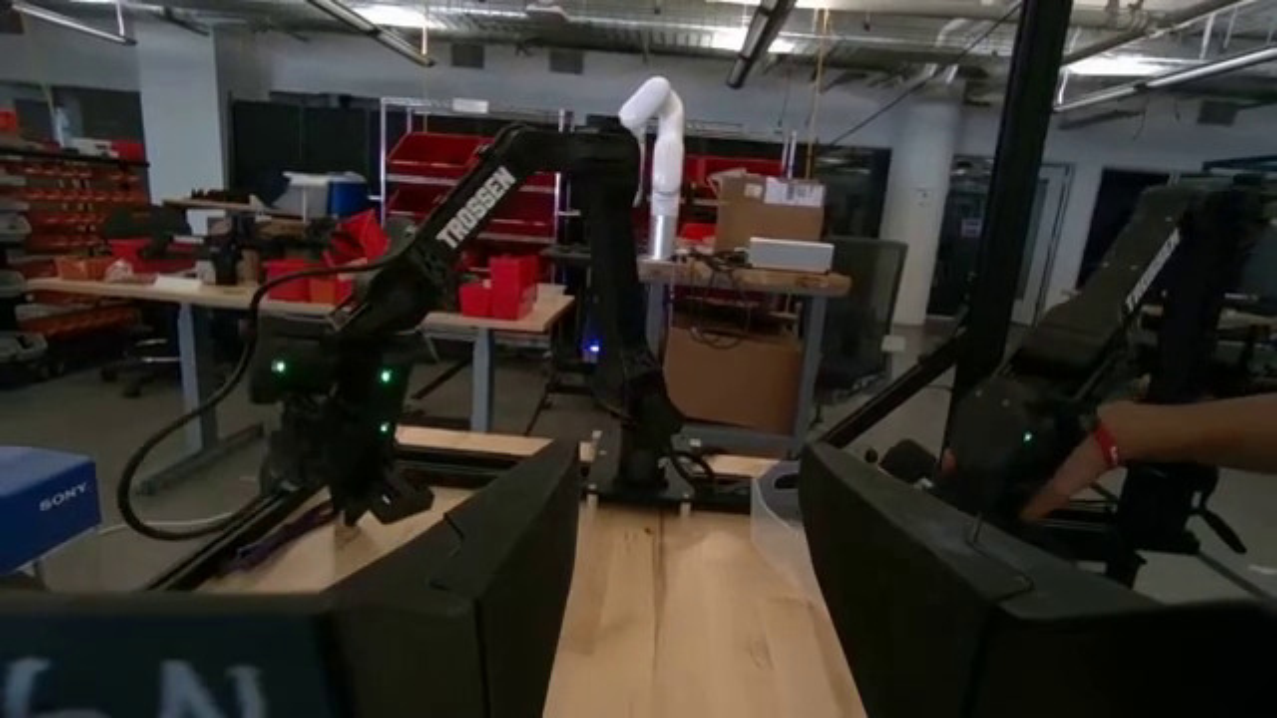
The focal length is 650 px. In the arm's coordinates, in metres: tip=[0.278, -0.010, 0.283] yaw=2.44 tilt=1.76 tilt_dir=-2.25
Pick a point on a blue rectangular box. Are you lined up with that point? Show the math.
Blue rectangular box: pixel (50, 509)
Where the gripper would land if lowered vertically: below the picture
Gap right in the picture ≈ -0.300 m
Gap up in the picture ≈ 0.199 m
Picture right, in the arm's axes = (cos(yaw), sin(yaw)) = (cos(2.44), sin(2.44)) = (-0.764, 0.645)
Picture up, in the arm's axes = (-sin(yaw), cos(yaw)) = (-0.645, -0.764)
Move = gap right * picture right + gap up * picture up = -0.300 * (-0.764, 0.645) + 0.199 * (-0.645, -0.764) = (0.101, -0.346) m
New position = tip + move = (0.278, -0.010) + (0.101, -0.346) = (0.379, -0.356) m
Distance to move = sqrt(0.101^2 + (-0.346)^2) = 0.360 m
Lined up (within 0.02 m)? 0.360 >= 0.02, so no
